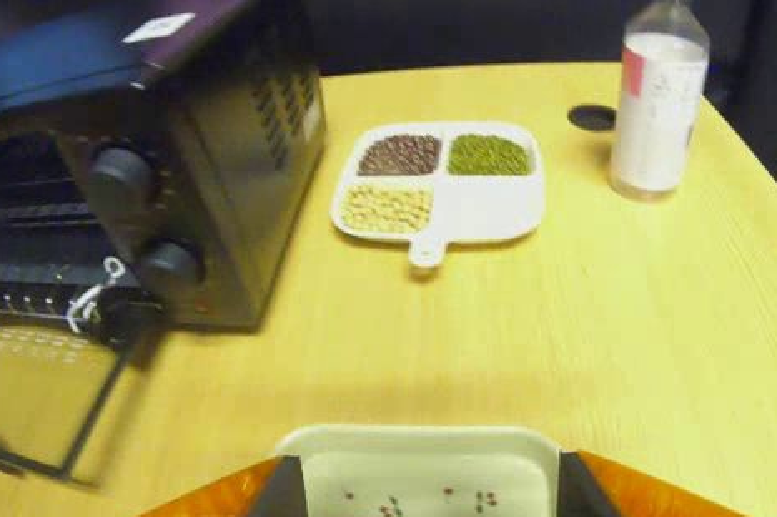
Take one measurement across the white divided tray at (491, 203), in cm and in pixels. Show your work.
True size ≈ 15.4 cm
Edge pixels: (336, 195), (544, 195)
Size in pixels = 544 - 336 = 208 px
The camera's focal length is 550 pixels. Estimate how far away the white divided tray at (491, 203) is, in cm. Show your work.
Depth = focal length × true size / size in pixels = 550 × 15.4 / 208 = 40.7 cm
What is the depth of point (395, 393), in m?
0.28
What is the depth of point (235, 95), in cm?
27.5
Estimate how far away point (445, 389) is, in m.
0.28
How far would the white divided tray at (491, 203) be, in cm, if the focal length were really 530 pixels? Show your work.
Depth = focal length × true size / size in pixels = 530 × 15.4 / 208 = 39.2 cm
